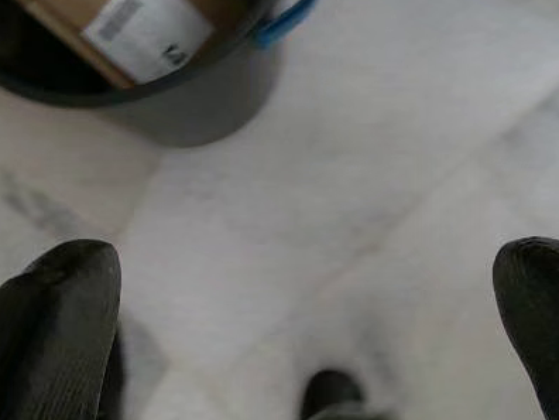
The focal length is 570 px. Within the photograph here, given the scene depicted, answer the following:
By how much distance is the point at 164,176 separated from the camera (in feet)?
2.146

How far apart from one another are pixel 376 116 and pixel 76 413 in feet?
1.965

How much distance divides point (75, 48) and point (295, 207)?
11.15 inches

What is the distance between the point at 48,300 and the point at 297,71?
1.994 ft

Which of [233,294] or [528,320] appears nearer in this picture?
[528,320]

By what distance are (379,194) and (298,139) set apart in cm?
10.7

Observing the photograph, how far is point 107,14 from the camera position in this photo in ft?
1.722

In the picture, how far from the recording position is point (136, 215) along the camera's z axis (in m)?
0.654

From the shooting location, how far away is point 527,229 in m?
0.627

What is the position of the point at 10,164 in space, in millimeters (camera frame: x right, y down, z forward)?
(-331, -55, 674)

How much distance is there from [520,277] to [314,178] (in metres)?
0.547

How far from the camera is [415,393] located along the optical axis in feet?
2.022

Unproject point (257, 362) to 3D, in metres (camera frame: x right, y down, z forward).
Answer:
(-0.025, 0.170, 0.630)

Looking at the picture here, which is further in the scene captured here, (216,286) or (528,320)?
(216,286)

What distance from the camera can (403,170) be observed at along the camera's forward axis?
0.639m

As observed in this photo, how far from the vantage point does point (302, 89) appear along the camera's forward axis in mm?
650

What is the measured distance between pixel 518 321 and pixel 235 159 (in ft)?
1.846

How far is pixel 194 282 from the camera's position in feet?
2.108

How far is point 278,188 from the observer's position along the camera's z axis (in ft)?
2.113

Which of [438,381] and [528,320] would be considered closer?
[528,320]

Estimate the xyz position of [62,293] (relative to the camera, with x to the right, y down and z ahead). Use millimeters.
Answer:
(-28, 11, 72)
